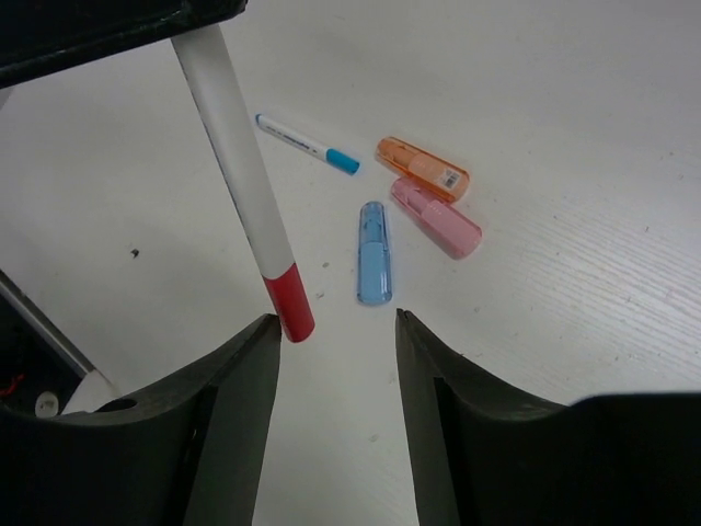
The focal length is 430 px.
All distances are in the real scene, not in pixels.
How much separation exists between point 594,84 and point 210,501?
0.381 metres

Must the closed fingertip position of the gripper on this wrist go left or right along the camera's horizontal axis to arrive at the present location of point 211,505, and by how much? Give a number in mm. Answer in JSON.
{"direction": "left", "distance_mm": 21}

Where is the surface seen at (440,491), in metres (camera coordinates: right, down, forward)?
(0.016, 0.040, 0.077)

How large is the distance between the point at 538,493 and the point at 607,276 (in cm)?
30.2

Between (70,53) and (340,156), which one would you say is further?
(340,156)

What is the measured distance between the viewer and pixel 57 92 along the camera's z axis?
1.768 ft

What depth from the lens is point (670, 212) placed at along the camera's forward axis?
0.297 meters

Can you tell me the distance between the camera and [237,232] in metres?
0.405

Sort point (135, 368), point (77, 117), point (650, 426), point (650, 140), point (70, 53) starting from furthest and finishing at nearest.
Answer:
1. point (77, 117)
2. point (135, 368)
3. point (650, 140)
4. point (70, 53)
5. point (650, 426)

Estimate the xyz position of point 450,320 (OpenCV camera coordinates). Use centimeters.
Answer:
(7.4, 4.1, 32.7)

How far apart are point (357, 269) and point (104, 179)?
31.9 centimetres

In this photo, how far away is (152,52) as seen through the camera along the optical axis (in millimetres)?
501

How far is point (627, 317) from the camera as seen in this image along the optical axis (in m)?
0.291

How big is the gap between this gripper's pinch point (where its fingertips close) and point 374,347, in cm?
19.8

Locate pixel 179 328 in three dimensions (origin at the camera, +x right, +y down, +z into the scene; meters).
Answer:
(-0.161, 0.058, 0.401)

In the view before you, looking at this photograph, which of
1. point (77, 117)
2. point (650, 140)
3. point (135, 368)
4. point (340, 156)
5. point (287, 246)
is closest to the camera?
point (287, 246)

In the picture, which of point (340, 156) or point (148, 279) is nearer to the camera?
point (340, 156)

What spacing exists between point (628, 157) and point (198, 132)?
0.391 m

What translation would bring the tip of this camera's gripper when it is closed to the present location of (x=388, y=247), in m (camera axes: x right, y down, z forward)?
(0.034, -0.035, 0.200)

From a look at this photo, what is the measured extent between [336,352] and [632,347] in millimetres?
210

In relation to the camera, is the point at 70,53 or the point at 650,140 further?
the point at 650,140

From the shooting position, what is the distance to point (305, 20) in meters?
0.440

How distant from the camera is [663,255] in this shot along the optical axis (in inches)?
11.52

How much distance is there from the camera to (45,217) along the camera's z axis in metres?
0.493

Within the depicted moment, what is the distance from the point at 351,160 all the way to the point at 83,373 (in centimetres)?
33.2

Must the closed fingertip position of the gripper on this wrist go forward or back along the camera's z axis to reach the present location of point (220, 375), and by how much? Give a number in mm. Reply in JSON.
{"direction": "back", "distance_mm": 58}

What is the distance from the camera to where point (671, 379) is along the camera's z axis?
275 millimetres
